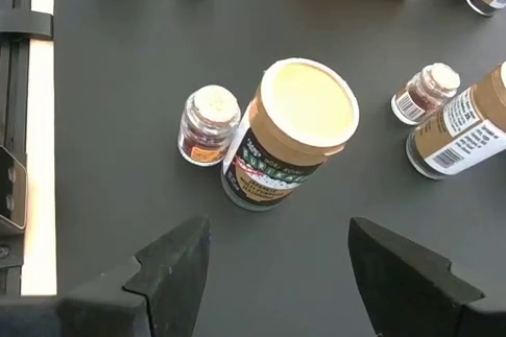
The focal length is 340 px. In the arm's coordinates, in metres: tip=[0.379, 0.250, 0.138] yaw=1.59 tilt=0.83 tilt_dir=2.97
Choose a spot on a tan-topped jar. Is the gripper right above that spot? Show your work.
Tan-topped jar: pixel (291, 131)
Where the gripper would land: (222, 284)
Error right in the image ≈ 0.018 m
Error up in the image ≈ 0.061 m
Image right, in the arm's axes = (cos(yaw), sin(yaw)) = (cos(1.59), sin(1.59)) = (-0.019, 1.000)
Image up, in the arm's axes = (-sin(yaw), cos(yaw)) = (-1.000, -0.019)
Move = error right × image right + error up × image up = 0.018 × (-0.019, 1.000) + 0.061 × (-1.000, -0.019) = (-0.061, 0.017) m
Goal = tip + move = (0.379, 0.250) + (-0.061, 0.017) = (0.318, 0.267) m
Distance to move = √((-0.061)² + 0.017²) = 0.063 m
Lined up (within 0.02 m)? 0.063 ≥ 0.02, so no
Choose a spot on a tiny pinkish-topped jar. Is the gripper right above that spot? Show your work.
Tiny pinkish-topped jar: pixel (206, 124)
Where the gripper would land: (222, 284)
Error right in the image ≈ -0.022 m
Error up in the image ≈ 0.094 m
Image right, in the arm's axes = (cos(yaw), sin(yaw)) = (cos(1.59), sin(1.59)) = (-0.019, 1.000)
Image up, in the arm's axes = (-sin(yaw), cos(yaw)) = (-1.000, -0.019)
Move = error right × image right + error up × image up = -0.022 × (-0.019, 1.000) + 0.094 × (-1.000, -0.019) = (-0.094, -0.024) m
Goal = tip + move = (0.379, 0.250) + (-0.094, -0.024) = (0.285, 0.226) m
Distance to move = √((-0.094)² + (-0.024)²) = 0.097 m
Lined up (within 0.02 m)? 0.097 ≥ 0.02, so no
